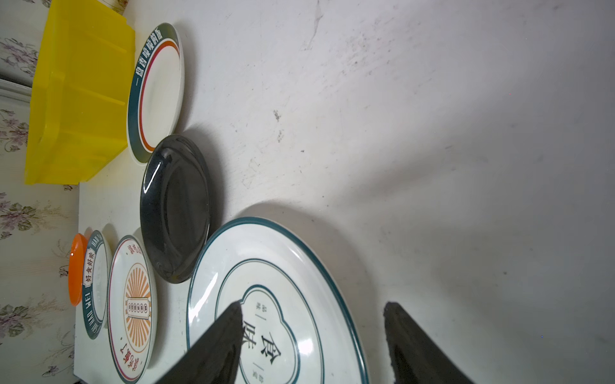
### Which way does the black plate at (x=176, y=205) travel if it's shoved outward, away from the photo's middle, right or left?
Left.

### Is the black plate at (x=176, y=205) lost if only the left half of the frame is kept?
No.

